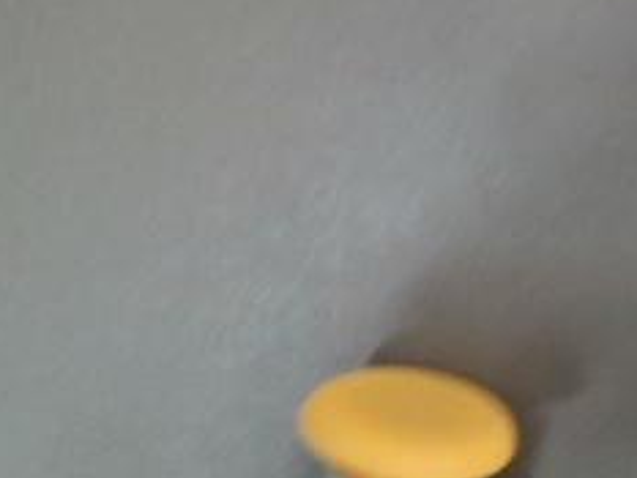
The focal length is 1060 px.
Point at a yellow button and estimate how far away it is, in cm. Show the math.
Position in the image: (403, 430)
Edges: (299, 432), (515, 432)
Size in the image = 515 - 299 = 216 px
Real size: about 3.8 cm
Depth = focal length * real size / size in the image = 1060 * 3.8 / 216 = 18.6 cm
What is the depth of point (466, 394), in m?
0.200
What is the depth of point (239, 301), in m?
0.218
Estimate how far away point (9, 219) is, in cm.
22.7
